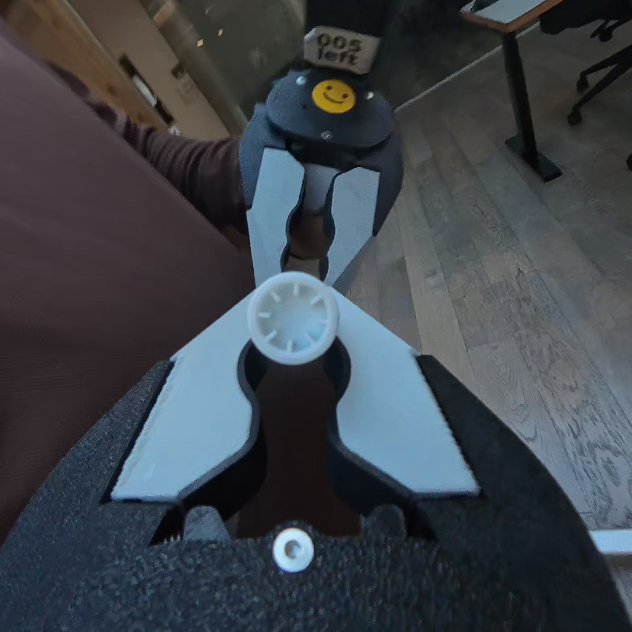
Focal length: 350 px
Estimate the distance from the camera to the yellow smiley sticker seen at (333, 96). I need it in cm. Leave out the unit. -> 21.2
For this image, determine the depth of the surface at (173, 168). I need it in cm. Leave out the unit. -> 32.4
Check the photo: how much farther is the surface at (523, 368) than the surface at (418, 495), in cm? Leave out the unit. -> 116.2
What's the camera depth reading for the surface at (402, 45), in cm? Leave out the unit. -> 353.9
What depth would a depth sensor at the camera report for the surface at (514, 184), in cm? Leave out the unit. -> 193.1
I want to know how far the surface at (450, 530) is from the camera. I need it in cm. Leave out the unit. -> 5.8
